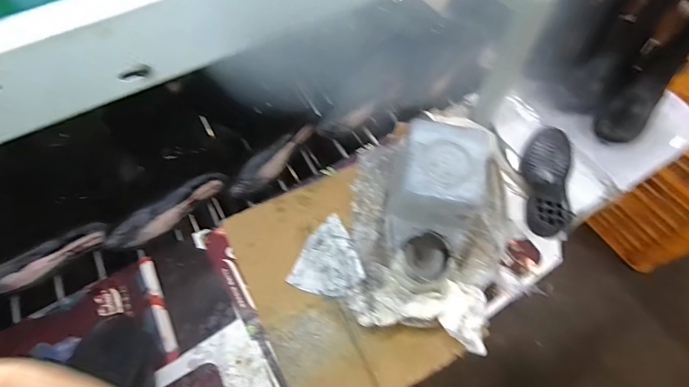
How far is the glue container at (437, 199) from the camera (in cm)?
48.6
